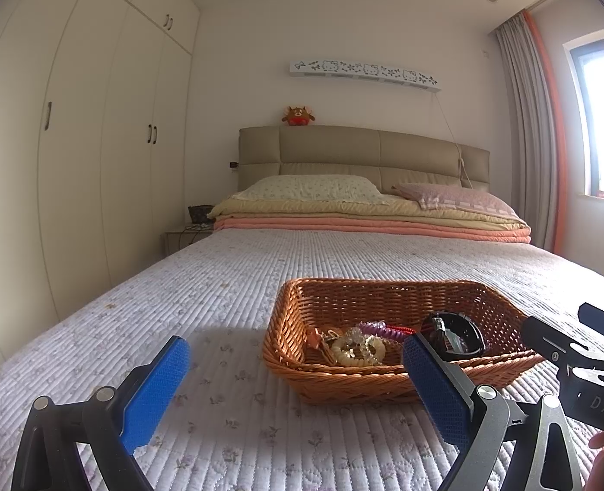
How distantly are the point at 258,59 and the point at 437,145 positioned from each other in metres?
1.50

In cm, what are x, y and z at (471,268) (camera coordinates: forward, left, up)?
(63.7, -47.7, -5.6)

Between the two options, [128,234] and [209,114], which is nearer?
[128,234]

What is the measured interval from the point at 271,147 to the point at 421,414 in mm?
1744

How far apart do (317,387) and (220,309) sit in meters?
0.25

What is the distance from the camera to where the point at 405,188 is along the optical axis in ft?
4.60

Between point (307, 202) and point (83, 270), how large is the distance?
1.12m

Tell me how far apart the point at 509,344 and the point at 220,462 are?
314 mm

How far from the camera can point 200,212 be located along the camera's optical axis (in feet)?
6.36

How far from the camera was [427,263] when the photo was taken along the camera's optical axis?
2.217 feet

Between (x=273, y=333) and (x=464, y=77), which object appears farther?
(x=464, y=77)

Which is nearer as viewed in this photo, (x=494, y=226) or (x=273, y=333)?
(x=273, y=333)

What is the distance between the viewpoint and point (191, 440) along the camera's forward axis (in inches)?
5.91

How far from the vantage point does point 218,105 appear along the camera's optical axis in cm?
180.4

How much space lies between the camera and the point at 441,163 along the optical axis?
64.96 inches

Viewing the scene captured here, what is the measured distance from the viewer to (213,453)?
0.14 m

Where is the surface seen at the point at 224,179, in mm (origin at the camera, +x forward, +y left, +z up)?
(1923, 585, 506)

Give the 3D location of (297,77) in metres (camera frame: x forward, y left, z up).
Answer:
(1.733, 0.026, 1.278)

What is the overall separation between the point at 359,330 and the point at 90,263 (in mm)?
1297

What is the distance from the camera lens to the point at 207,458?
0.14 m

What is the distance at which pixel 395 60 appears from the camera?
164.7 centimetres

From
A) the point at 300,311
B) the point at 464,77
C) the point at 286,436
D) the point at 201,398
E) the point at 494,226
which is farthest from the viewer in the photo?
the point at 464,77

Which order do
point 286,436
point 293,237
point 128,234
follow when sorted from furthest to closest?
1. point 128,234
2. point 293,237
3. point 286,436
